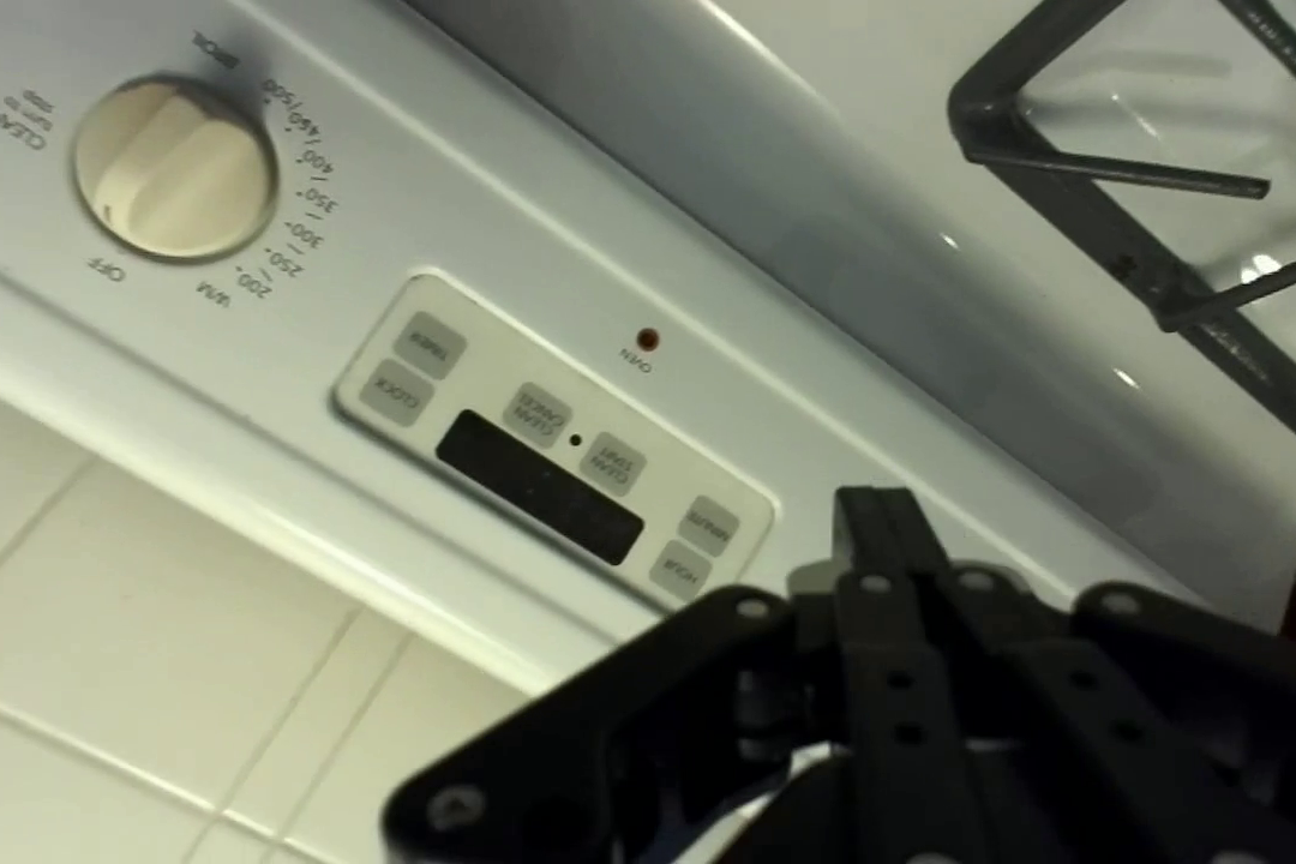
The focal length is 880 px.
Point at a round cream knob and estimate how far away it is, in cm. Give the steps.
Position in the image: (173, 169)
Edges: (123, 244), (225, 99)
Apparent size = √((225 - 123)² + (244 - 99)²) = 177 px
True size ≈ 5.0 cm
Depth = focal length × true size / apparent size = 880 × 5.0 / 177 = 24.9 cm
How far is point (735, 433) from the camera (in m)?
0.305
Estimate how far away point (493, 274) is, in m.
0.281
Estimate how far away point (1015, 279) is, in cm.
40.1
